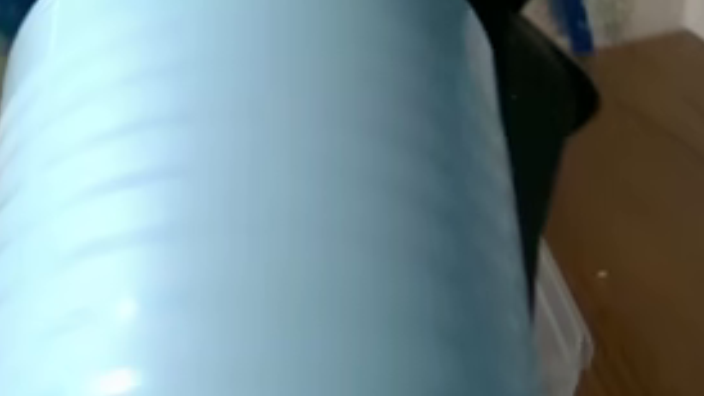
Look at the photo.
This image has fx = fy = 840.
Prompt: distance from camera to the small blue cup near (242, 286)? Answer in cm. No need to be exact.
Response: 7 cm

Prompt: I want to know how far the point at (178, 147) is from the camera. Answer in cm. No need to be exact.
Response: 8 cm

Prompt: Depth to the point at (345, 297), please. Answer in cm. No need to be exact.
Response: 7 cm

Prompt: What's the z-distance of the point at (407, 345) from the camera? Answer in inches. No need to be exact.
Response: 3 in

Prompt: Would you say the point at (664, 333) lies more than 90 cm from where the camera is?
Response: no

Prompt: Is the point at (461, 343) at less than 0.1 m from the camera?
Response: yes

